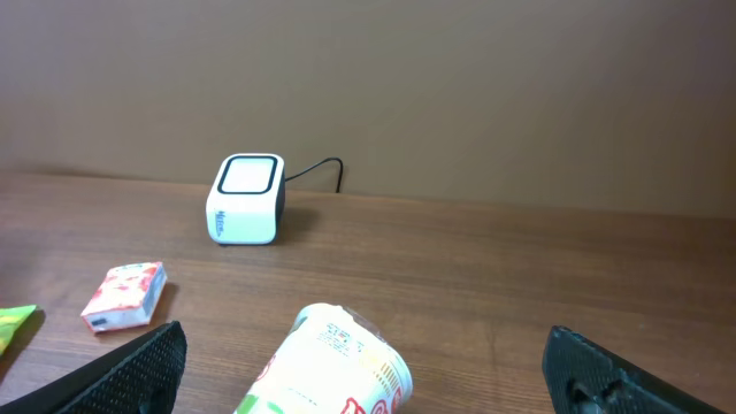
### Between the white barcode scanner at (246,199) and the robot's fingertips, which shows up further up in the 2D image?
the white barcode scanner at (246,199)

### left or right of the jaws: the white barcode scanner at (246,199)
left

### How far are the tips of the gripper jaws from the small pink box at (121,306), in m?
0.339

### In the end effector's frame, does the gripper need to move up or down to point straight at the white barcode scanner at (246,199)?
down

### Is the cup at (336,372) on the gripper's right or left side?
left

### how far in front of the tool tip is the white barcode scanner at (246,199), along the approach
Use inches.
14.5

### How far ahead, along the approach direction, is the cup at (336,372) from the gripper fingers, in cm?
8.5

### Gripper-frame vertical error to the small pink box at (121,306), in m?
down: 0.155

